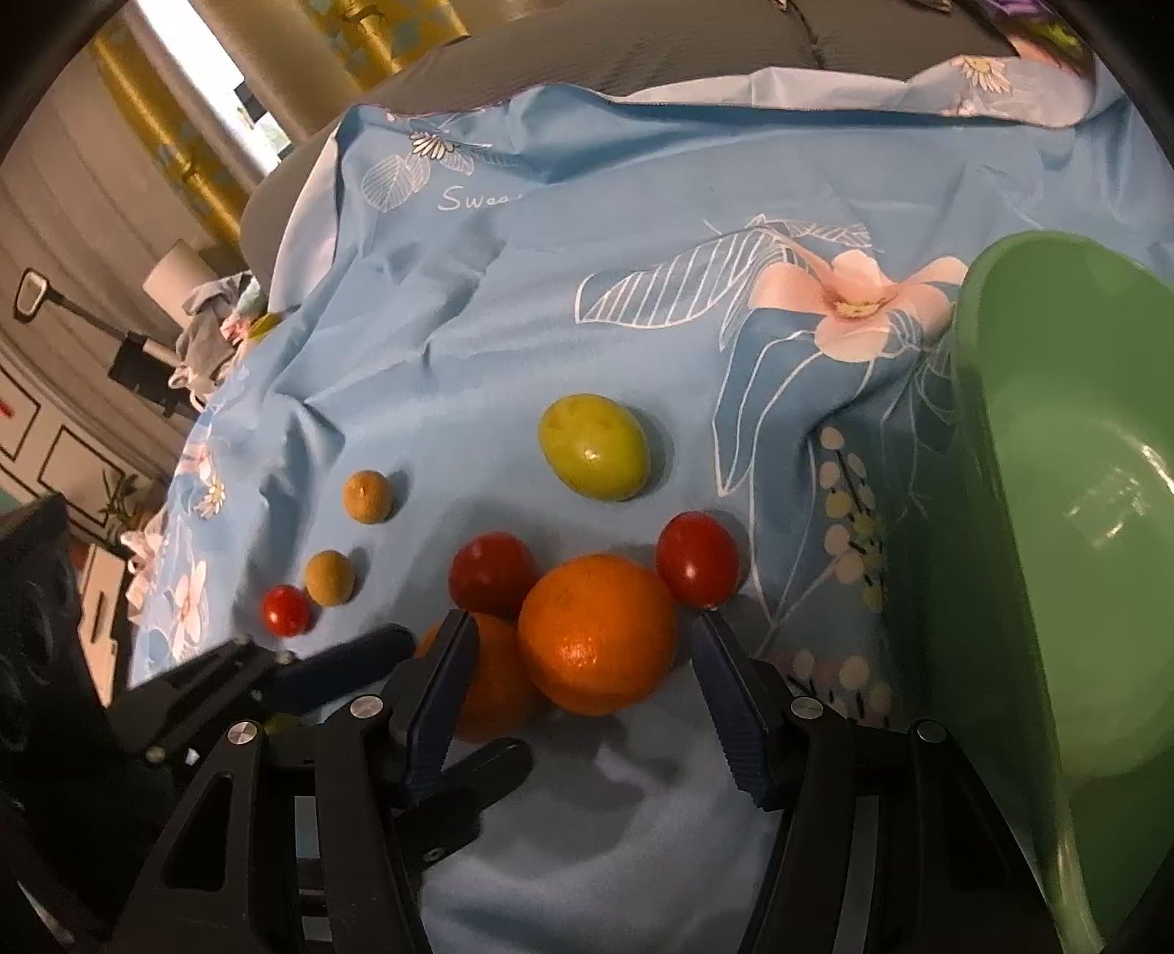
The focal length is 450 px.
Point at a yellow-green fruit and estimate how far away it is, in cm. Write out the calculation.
Location: (593, 442)
Opposite edges: (541, 447), (647, 447)
Span in the image = 647 − 541 = 106 px
True span ≈ 3.9 cm
Distance = focal length × true span / span in the image = 450 × 3.9 / 106 = 16.6 cm
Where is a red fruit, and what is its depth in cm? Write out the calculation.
Location: (698, 568)
Opposite edges: (671, 520), (725, 601)
Span in the image = √((725 − 671)² + (601 − 520)²) = 97 px
True span ≈ 2.9 cm
Distance = focal length × true span / span in the image = 450 × 2.9 / 97 = 13.5 cm
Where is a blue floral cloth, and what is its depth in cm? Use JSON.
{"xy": [748, 276], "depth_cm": 16.2}
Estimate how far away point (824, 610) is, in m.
0.10
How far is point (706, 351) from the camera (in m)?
0.17
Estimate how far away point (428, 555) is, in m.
0.19
